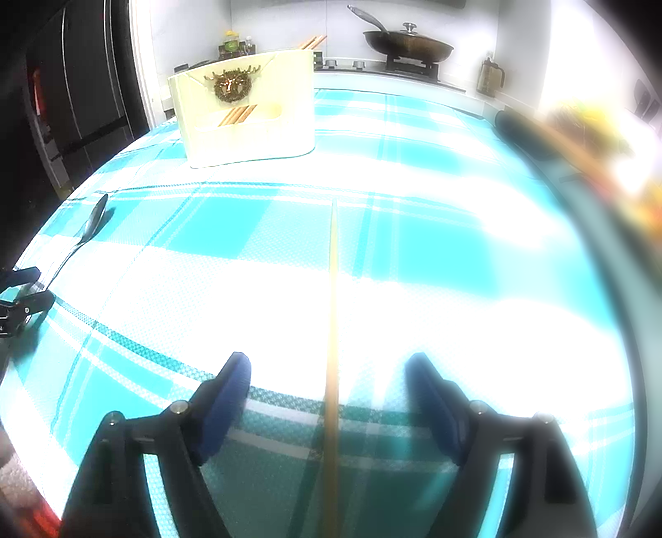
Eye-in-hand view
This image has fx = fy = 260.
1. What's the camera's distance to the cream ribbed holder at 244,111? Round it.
0.21 m.
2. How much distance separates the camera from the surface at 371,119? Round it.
0.36 m.
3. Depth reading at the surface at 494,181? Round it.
0.24 m.
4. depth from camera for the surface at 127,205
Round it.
0.22 m.
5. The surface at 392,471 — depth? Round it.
0.09 m.
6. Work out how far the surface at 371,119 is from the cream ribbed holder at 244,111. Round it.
0.24 m.
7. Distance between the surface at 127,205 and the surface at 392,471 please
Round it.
0.34 m.
